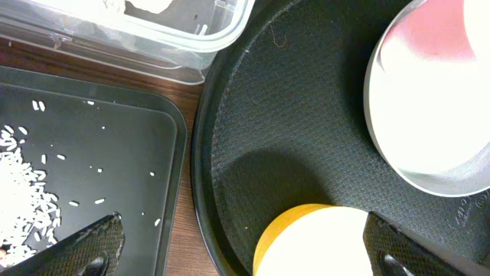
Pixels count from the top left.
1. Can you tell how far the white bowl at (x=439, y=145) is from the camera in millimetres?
241 mm.
